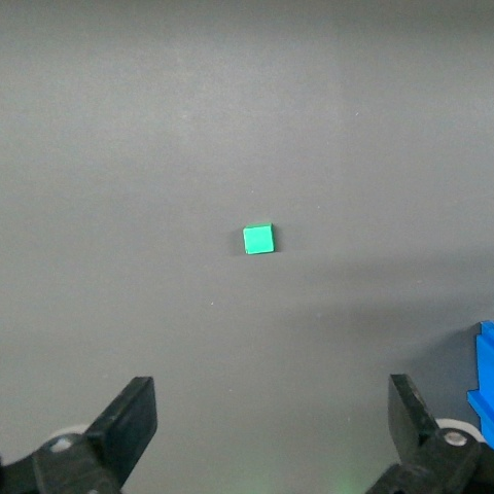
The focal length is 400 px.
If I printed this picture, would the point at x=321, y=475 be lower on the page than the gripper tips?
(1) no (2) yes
(2)

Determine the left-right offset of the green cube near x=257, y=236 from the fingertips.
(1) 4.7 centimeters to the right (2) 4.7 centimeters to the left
(2)

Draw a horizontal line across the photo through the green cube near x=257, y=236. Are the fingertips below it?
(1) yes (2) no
(1)

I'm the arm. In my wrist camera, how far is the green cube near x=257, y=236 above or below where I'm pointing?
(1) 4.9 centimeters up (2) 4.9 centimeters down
(1)

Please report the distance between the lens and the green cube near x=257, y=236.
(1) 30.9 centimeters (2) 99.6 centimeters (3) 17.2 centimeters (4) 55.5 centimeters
(4)

